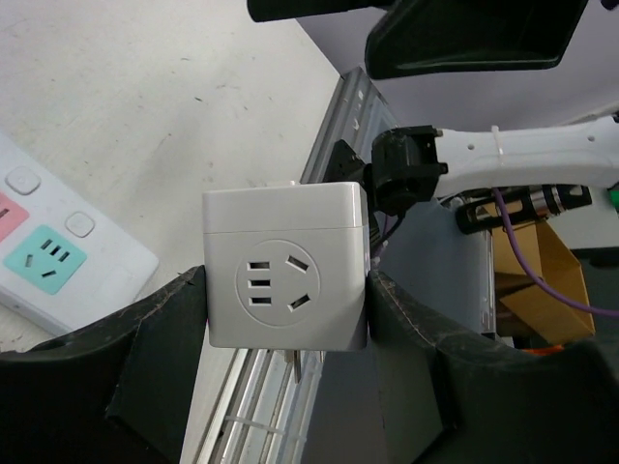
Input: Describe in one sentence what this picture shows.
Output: A black gripper holds a white cube-shaped socket adapter above a pale surface, with a white power strip to the left and part of a white and black robot arm to the right.
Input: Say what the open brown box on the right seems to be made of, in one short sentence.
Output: It seems to be made of cardboard.
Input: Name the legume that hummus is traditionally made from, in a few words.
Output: Chickpeas
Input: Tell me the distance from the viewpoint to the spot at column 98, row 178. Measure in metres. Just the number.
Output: 0.303
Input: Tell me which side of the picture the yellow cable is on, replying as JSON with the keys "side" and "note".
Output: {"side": "right", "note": "The cable visible there is purple, not yellow."}
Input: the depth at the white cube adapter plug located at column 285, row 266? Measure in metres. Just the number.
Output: 0.133
